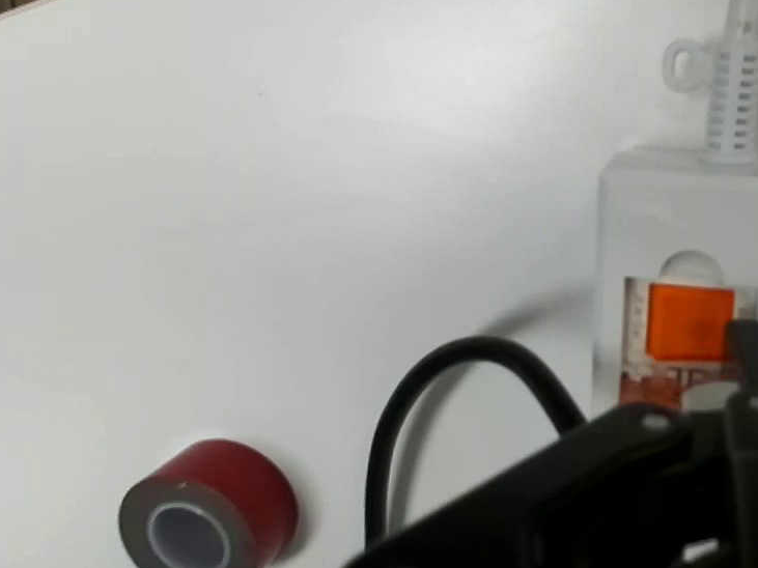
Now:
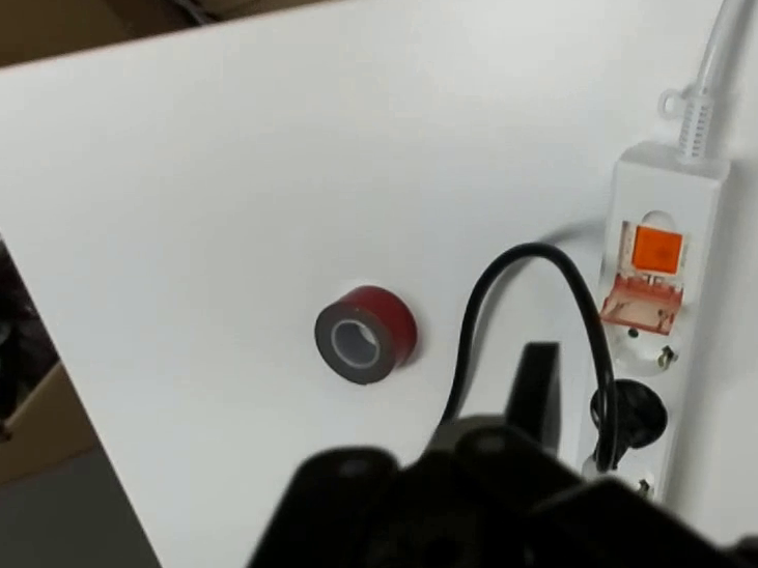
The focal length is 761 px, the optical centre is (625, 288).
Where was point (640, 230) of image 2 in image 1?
[656, 292]
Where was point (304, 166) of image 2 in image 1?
[84, 258]
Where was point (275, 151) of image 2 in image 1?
[34, 240]
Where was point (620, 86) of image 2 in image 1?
[589, 55]
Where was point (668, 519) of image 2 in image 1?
on the gripper
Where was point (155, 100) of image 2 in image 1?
out of view
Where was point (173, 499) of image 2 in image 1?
out of view
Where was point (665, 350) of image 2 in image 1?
hidden
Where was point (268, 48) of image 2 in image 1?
out of view
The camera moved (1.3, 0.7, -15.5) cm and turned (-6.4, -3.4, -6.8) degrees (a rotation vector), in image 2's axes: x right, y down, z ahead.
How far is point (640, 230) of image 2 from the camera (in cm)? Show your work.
In image 1: (656, 292)
Lens distortion: small
Corrected for the turn = (656, 292) rotated by (6.4, 3.4, 6.8) degrees = (706, 213)
Disparity in x = 706 − 640 = 66 px
Pixels from centre = 706 − 625 = 81 px
Depth = (focal length × move right − pixels from centre × move ahead) ÷ disparity = (761 × 1.3 − 81 × (-15.5)) ÷ 66 = (989.3 − (-1255.5)) ÷ 66 = 2244.8 ÷ 66 = 34.0 cm
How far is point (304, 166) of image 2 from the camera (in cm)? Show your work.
In image 1: (84, 258)
Lens distortion: small
Corrected for the turn = (84, 258) rotated by (6.4, 3.4, 6.8) degrees = (154, 115)
Disparity in x = 154 − 304 = -150 px
Pixels from centre = 154 − 625 = -471 px
Depth = (focal length × move right − pixels from centre × move ahead) ÷ disparity = (761 × 1.3 − (-471) × (-15.5)) ÷ (-150) = (989.3 − 7300.5) ÷ (-150) = -6311.2 ÷ (-150) = 42.1 cm
